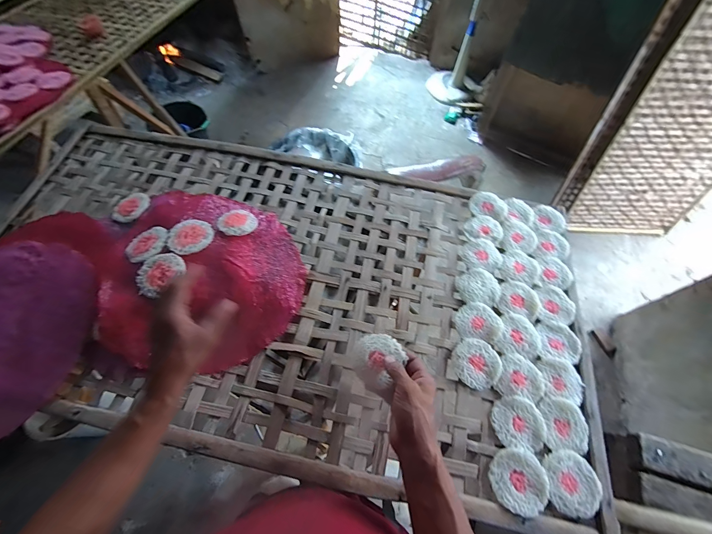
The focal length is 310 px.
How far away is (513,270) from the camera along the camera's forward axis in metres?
0.596

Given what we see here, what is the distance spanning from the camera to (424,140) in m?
1.928

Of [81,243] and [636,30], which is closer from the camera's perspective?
[81,243]

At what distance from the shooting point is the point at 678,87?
3.739 ft

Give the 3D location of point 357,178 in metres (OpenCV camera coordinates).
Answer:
(0.004, -0.200, 0.711)

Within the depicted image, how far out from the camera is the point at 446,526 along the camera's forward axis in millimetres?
325

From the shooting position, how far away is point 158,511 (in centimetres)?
111.3

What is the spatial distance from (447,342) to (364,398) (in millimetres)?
167

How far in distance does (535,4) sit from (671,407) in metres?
1.672

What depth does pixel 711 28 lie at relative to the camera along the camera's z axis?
3.315 feet

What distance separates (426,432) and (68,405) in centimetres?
54.7

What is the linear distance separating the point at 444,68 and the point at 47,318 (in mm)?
2545

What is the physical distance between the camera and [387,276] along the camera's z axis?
1.934 ft

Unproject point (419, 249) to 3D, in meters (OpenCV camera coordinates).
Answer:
(0.127, -0.035, 0.623)

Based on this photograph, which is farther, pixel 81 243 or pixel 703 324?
pixel 703 324

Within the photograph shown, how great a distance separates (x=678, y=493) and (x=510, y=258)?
45.1 centimetres

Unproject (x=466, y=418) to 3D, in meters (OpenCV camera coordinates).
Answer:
(0.170, 0.233, 0.478)

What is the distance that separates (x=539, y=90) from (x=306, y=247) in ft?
5.536

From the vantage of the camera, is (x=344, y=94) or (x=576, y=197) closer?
(x=576, y=197)

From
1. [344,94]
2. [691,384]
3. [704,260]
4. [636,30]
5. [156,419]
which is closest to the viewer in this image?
[156,419]

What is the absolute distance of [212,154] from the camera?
0.738 meters

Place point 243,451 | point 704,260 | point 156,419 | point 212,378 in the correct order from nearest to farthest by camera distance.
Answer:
point 156,419
point 243,451
point 212,378
point 704,260

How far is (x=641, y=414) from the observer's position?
113.9 centimetres
